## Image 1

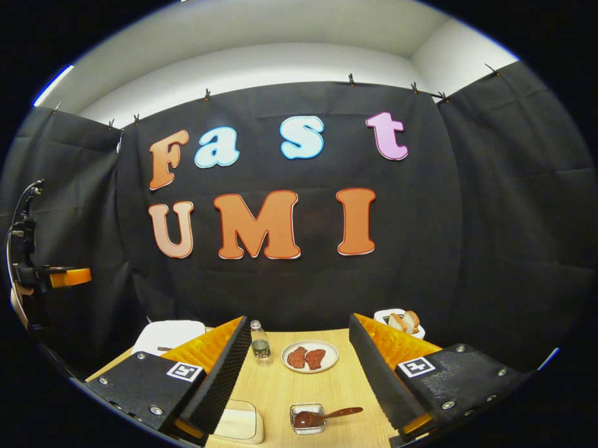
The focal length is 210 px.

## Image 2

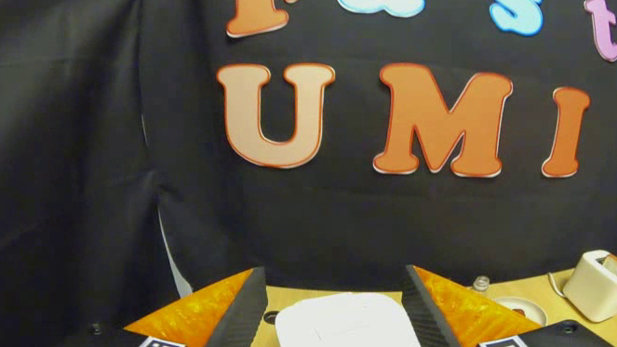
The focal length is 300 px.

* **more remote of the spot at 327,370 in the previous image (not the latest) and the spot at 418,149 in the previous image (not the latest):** the spot at 418,149 in the previous image (not the latest)
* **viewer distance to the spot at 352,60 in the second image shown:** 0.681m
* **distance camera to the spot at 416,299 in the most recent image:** 0.123m
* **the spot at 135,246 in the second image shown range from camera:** 0.775m
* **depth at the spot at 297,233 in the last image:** 0.858m
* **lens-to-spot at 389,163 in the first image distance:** 0.799m
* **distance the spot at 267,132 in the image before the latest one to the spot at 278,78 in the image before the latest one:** 0.420m
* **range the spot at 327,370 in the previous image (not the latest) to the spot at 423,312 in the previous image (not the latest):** 0.630m
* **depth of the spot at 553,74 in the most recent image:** 0.582m
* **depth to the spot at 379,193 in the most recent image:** 0.769m
